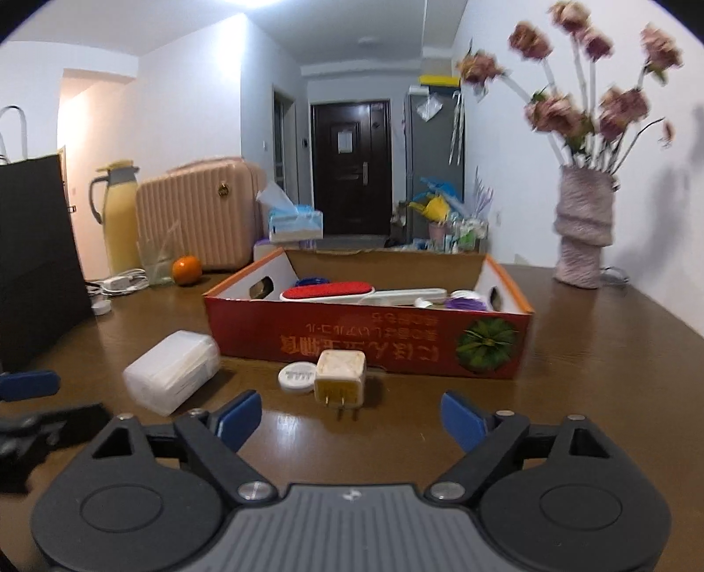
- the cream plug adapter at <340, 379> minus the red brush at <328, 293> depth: -0.171 metres
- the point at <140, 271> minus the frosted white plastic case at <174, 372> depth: 0.409 metres
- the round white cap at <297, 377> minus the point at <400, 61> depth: -3.099 metres
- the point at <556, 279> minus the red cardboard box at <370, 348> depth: 0.277 metres
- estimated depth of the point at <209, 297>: 0.312 metres
